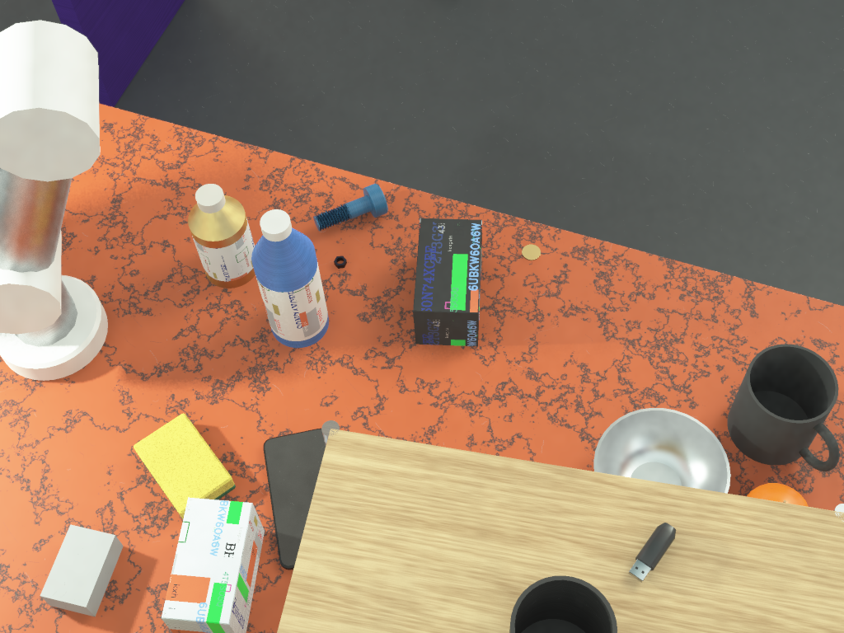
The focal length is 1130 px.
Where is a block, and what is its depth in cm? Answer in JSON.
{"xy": [82, 570], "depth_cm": 110.6}
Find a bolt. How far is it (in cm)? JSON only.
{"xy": [354, 208], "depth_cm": 132.9}
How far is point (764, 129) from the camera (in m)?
2.220
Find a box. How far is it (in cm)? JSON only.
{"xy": [214, 568], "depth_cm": 105.6}
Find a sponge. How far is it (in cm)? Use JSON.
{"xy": [184, 464], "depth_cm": 116.8}
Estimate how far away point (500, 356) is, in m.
1.250
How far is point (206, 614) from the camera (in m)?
1.033
